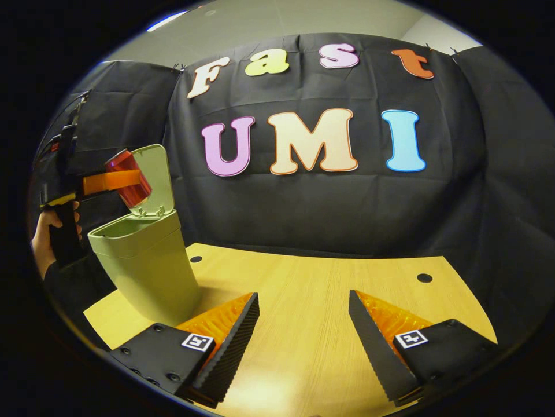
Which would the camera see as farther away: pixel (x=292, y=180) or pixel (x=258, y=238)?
Pixel (x=258, y=238)
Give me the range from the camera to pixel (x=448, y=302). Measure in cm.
28.8 cm
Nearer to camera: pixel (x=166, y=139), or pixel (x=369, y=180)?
Pixel (x=369, y=180)
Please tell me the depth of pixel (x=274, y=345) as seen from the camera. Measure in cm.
28.4 cm
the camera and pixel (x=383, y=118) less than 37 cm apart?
No
